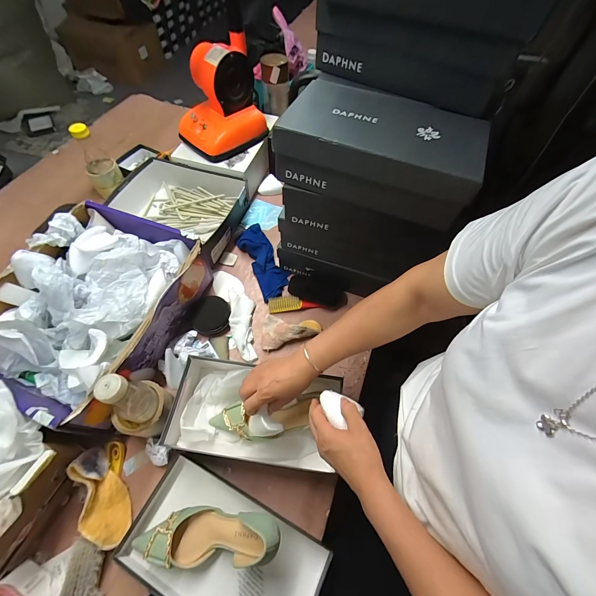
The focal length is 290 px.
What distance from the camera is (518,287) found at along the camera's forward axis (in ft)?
0.775

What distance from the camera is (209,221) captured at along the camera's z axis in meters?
0.804

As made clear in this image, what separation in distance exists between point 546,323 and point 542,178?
911 millimetres

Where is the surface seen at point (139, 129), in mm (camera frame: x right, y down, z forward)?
(-574, -612, 1043)

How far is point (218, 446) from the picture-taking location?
21.01 inches

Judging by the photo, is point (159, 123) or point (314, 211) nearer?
point (314, 211)

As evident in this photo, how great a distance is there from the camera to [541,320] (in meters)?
0.206

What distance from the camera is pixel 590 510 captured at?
0.534ft

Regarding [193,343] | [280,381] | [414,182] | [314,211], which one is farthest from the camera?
[193,343]

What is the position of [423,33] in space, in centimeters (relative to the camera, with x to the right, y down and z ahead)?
(18.3, -38.3, 41.8)

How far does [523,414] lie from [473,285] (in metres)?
0.139

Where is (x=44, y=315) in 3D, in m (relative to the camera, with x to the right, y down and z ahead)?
(-0.506, 0.035, 0.575)

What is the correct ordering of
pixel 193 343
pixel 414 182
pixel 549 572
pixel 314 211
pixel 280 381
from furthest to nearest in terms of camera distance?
1. pixel 193 343
2. pixel 314 211
3. pixel 280 381
4. pixel 414 182
5. pixel 549 572

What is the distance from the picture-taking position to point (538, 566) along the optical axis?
0.175 metres

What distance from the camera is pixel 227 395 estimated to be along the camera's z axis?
562mm

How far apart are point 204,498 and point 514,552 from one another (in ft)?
1.510

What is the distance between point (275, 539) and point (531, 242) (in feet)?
1.551

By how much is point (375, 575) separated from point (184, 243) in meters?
0.760

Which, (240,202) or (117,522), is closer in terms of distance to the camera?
(117,522)

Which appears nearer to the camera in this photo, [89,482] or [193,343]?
[89,482]

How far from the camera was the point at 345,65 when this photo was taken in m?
0.493

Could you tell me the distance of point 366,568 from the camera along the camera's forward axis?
556 millimetres

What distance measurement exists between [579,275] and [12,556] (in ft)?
2.580
